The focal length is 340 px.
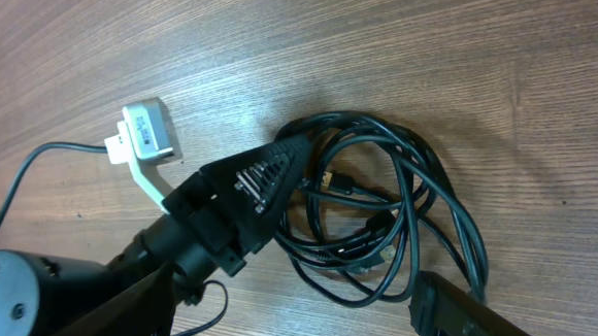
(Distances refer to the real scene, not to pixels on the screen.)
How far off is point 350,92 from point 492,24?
0.354 feet

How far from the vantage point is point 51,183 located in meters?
0.515

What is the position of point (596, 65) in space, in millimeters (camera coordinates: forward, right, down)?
(199, 180, -62)

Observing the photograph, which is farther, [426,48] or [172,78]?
[172,78]

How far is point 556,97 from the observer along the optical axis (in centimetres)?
21.0

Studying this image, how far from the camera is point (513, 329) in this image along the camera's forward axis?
0.208 feet

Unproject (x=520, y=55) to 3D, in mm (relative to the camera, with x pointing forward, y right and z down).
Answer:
(216, 145, -74)

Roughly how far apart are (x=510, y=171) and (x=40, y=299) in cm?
28.0

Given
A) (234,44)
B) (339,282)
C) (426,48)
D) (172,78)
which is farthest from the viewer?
(172,78)

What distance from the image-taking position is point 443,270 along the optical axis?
0.844ft

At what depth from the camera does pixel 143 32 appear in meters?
0.377

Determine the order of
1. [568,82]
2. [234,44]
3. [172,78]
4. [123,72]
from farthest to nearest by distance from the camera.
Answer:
[123,72] > [172,78] > [234,44] > [568,82]

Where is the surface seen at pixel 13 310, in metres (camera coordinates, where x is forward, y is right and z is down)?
(0.150, -0.128, 0.064)

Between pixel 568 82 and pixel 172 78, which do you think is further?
pixel 172 78

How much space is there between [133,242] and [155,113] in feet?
0.290

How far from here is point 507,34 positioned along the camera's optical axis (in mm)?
218

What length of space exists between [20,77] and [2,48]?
0.065m

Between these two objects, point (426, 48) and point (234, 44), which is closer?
point (426, 48)

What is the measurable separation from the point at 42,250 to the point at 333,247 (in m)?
0.544

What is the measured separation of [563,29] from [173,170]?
366mm

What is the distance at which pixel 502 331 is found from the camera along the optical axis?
0.062 metres

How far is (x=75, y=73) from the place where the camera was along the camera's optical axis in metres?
0.449

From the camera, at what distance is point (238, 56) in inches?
12.61
